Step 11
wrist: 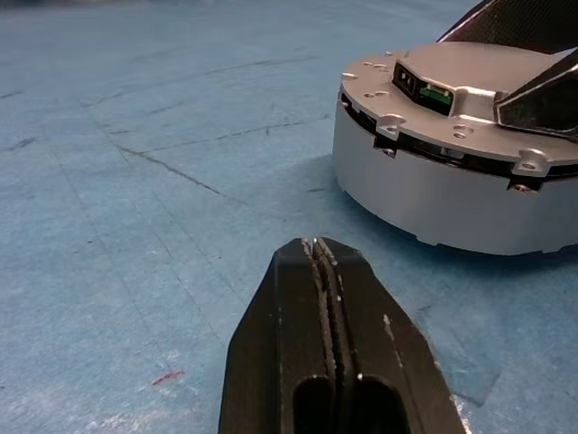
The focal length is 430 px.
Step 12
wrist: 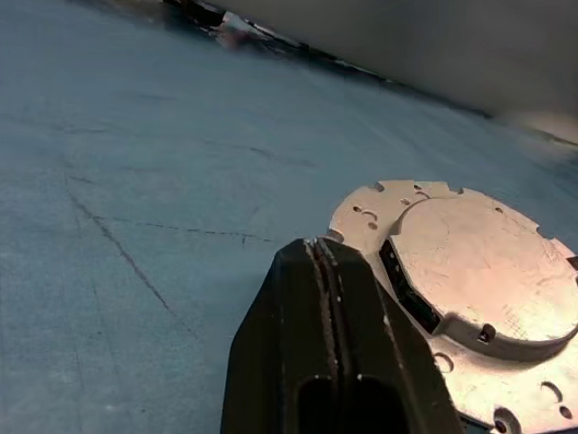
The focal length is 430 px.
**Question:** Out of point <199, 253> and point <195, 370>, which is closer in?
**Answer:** Looks like point <195, 370>.

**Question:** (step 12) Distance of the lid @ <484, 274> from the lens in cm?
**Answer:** Estimated at 10.5 centimeters.

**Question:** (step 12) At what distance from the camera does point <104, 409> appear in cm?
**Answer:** 10.1 centimeters from the camera.

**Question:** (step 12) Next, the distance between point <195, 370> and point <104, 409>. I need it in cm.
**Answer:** ~2.6 centimeters

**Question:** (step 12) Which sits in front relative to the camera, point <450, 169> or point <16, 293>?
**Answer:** Point <16, 293>.

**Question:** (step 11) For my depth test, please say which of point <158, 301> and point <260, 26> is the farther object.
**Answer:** I'd go with point <260, 26>.

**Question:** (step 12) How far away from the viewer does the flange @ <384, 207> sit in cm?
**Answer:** Around 13.0 centimeters.

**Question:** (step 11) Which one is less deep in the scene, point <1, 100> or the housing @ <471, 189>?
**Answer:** The closer one is the housing @ <471, 189>.

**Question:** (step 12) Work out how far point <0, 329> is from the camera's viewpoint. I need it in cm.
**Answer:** Around 10.7 centimeters.

